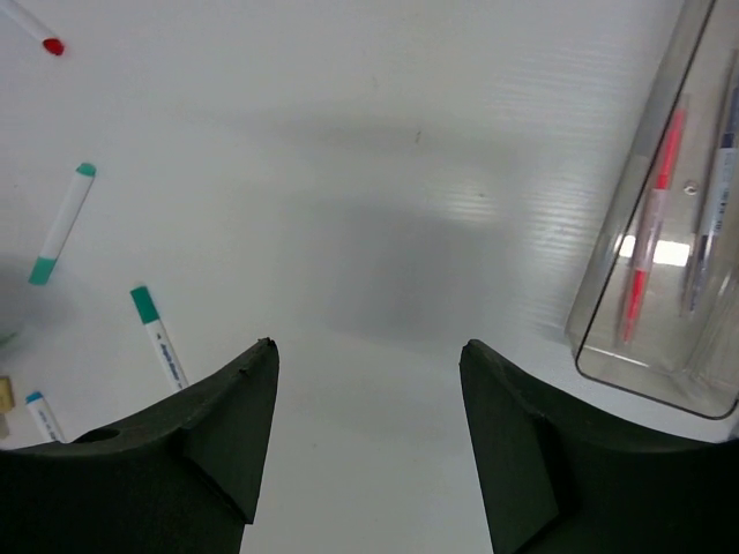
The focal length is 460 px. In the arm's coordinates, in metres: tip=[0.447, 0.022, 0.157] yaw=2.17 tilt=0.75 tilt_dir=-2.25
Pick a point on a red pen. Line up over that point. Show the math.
Red pen: at (652, 214)
Spot straight below the gripper: (438, 279)
Error right in the image ≈ 0.129 m
Error up in the image ≈ 0.044 m
Image right, in the arm's axes = (cos(yaw), sin(yaw)) = (cos(2.17), sin(2.17)) = (-0.564, 0.826)
Image up, in the arm's axes = (-sin(yaw), cos(yaw)) = (-0.826, -0.564)
Move = error right * image right + error up * image up = 0.129 * (-0.564, 0.826) + 0.044 * (-0.826, -0.564) = (-0.109, 0.082) m
Goal = tip + move = (0.447, 0.022) + (-0.109, 0.082) = (0.338, 0.104) m
Distance to move = sqrt((-0.109)^2 + 0.082^2) = 0.136 m
Lined up before moving (within 0.02 m)? 0.136 >= 0.02, so no
